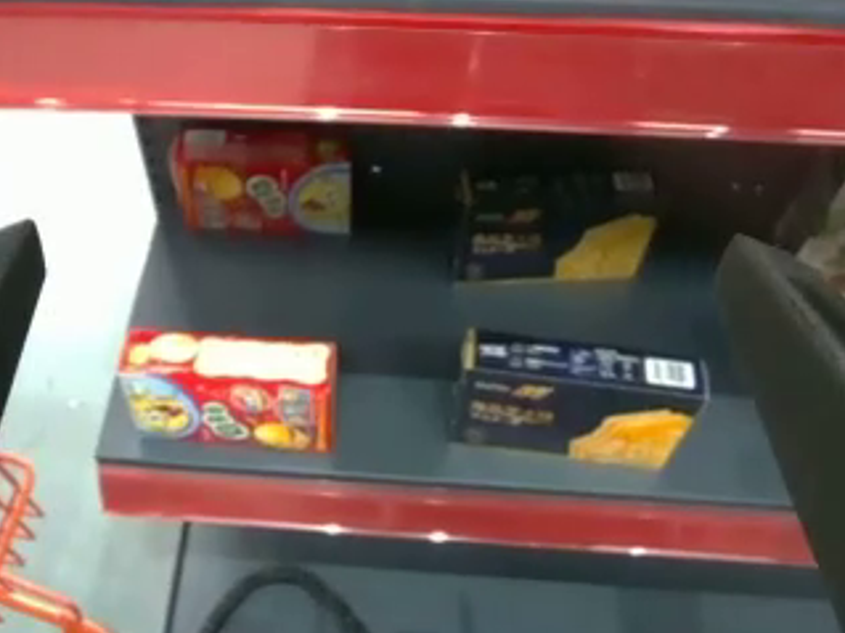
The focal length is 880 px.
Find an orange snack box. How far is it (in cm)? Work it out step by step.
Position in the image: (260, 176)
Opposite edges: (176, 180), (348, 180)
Apparent size = 348 - 176 = 172 px
True size: about 16.4 cm
Distance = focal length * true size / apparent size = 880 * 16.4 / 172 = 83.9 cm
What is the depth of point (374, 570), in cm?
118.0
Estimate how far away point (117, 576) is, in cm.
124.5
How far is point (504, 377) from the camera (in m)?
0.63
